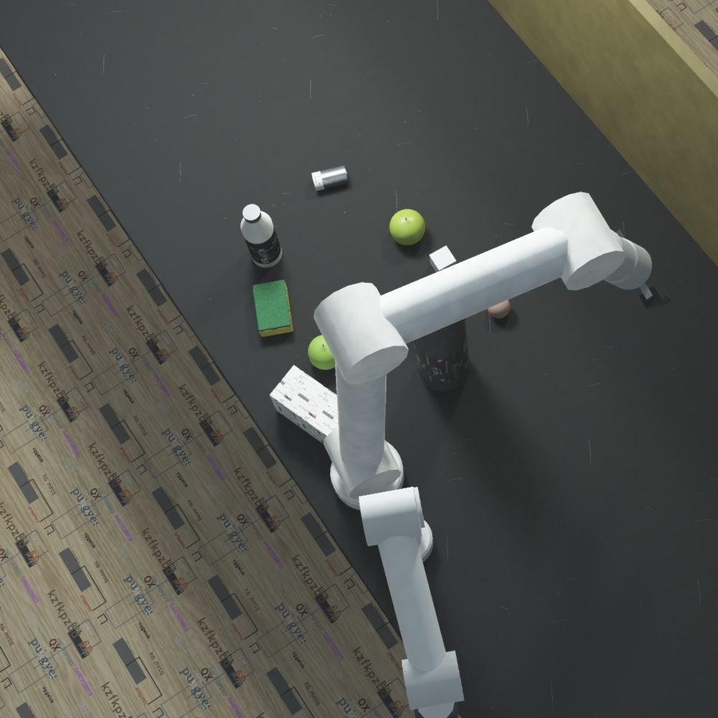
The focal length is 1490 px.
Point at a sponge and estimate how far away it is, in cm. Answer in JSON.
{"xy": [272, 308], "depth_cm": 259.7}
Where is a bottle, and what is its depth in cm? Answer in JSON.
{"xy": [260, 237], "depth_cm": 255.3}
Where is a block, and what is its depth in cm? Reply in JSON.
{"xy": [442, 259], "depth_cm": 259.5}
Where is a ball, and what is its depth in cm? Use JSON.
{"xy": [500, 309], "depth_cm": 254.8}
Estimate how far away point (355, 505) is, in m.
2.45
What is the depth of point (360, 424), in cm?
217.2
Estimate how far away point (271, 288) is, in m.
2.61
